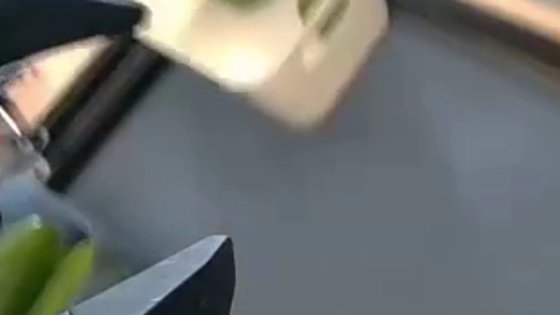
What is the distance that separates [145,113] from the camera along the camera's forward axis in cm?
59.1

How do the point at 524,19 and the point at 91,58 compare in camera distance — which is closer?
the point at 524,19

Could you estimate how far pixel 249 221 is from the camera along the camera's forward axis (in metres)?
0.464

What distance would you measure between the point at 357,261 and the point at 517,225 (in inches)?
4.34

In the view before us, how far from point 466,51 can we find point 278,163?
6.68 inches

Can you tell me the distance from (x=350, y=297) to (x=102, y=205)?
0.270 metres

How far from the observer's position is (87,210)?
1.869ft

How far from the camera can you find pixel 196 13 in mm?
579

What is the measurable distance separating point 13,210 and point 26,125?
0.092 metres

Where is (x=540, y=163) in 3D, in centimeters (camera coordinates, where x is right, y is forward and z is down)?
(16.8, 35.9, 0.4)

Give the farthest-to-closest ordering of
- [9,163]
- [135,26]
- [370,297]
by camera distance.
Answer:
[9,163] → [370,297] → [135,26]

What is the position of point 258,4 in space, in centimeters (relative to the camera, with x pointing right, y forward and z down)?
(-1.7, 54.7, -13.8)

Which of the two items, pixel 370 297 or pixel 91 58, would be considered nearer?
pixel 370 297

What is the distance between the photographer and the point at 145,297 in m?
0.083

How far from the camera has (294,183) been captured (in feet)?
1.502

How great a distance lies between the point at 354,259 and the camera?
401 millimetres

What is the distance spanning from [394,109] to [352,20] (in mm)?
77

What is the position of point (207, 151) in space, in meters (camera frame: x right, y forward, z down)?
(-0.059, 0.522, -0.005)

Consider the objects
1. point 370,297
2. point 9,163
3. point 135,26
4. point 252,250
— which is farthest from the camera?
point 9,163

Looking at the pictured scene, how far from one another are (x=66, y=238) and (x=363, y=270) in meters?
0.230

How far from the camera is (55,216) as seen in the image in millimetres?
491

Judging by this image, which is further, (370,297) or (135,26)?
(370,297)

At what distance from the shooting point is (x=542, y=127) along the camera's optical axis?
1.212 ft
